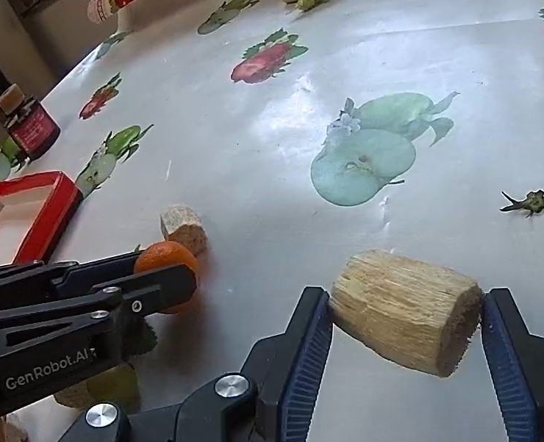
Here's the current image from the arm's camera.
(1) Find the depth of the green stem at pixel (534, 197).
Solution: 0.178 metres.
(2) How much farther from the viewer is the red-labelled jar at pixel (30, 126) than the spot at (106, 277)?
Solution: 0.279 metres.
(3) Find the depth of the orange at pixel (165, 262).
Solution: 0.224 metres.
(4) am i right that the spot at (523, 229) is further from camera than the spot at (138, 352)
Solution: Nope.
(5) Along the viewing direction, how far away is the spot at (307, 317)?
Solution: 0.108 metres.
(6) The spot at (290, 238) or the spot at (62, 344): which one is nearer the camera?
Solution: The spot at (62, 344).
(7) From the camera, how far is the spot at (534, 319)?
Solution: 0.148 metres.
